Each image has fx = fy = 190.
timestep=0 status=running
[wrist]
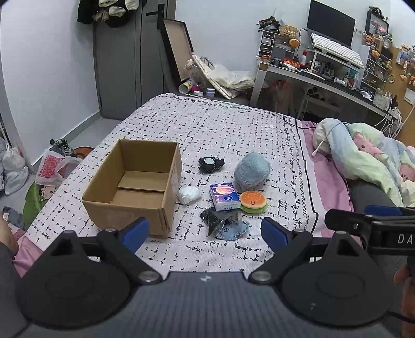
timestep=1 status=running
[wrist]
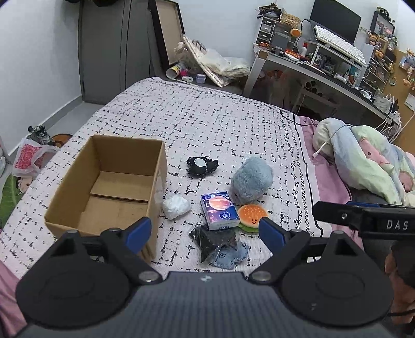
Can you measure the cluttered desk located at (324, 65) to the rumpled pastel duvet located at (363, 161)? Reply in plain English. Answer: The actual distance between the cluttered desk located at (324, 65) and the rumpled pastel duvet located at (363, 161) is close to 0.785 meters.
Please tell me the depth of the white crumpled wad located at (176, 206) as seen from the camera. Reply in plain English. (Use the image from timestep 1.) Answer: From the lens, the white crumpled wad located at (176, 206) is about 0.314 meters away.
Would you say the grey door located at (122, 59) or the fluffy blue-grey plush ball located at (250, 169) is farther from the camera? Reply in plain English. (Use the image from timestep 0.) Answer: Checking the grey door located at (122, 59) against the fluffy blue-grey plush ball located at (250, 169), the farther from the camera turns out to be the grey door.
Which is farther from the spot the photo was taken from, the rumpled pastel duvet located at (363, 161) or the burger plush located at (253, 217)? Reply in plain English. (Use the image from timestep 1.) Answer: Of the rumpled pastel duvet located at (363, 161) and the burger plush located at (253, 217), the more distant from the viewpoint is the rumpled pastel duvet.
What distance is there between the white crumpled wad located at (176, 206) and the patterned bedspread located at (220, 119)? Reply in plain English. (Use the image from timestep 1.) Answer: The distance of the white crumpled wad located at (176, 206) from the patterned bedspread located at (220, 119) is about 0.364 meters.
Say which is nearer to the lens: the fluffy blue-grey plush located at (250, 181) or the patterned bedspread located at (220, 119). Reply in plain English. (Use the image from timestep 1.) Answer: Looking at the fluffy blue-grey plush located at (250, 181) and the patterned bedspread located at (220, 119), the camera sits closer to the fluffy blue-grey plush.
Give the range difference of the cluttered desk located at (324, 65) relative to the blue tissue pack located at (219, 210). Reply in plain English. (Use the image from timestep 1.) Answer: Relative to the camera, the cluttered desk located at (324, 65) is deeper than the blue tissue pack located at (219, 210) by 0.522 meters.
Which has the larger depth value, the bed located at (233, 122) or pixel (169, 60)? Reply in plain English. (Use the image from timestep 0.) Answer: When the bed located at (233, 122) and pixel (169, 60) are compared by camera distance, the farther is pixel (169, 60).
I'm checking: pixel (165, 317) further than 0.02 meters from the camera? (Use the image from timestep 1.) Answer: Yes
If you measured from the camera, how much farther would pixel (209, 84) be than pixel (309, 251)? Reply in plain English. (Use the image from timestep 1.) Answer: The distance from the camera to pixel (209, 84) minus the distance to pixel (309, 251) comes out to 0.783 meters.
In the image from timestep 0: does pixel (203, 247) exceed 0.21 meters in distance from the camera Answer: Yes
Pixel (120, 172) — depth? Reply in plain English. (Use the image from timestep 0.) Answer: Relative to the camera, pixel (120, 172) sits at a depth of 0.439 meters.
